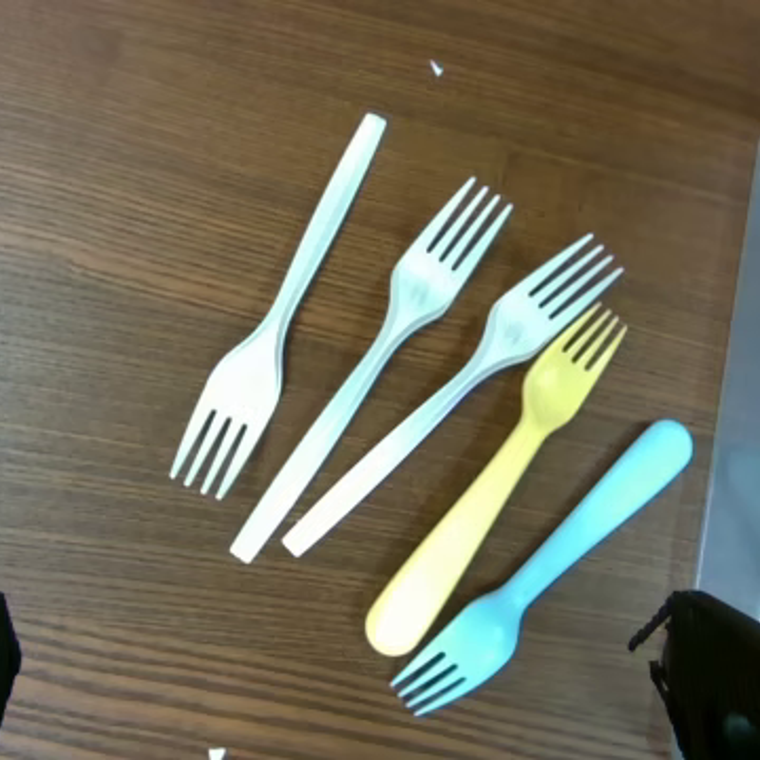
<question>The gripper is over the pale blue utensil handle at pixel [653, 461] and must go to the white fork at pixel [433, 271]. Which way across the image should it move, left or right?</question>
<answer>left</answer>
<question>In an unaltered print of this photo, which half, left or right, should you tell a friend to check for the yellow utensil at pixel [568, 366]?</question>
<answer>right</answer>
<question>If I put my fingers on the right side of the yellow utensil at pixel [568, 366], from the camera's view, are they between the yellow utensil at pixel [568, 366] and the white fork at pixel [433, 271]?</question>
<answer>no</answer>
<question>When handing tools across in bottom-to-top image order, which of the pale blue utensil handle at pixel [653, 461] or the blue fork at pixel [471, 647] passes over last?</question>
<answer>the pale blue utensil handle</answer>
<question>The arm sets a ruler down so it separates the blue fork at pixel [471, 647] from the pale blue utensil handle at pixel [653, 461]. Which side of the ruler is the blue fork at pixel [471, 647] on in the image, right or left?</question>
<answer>left</answer>
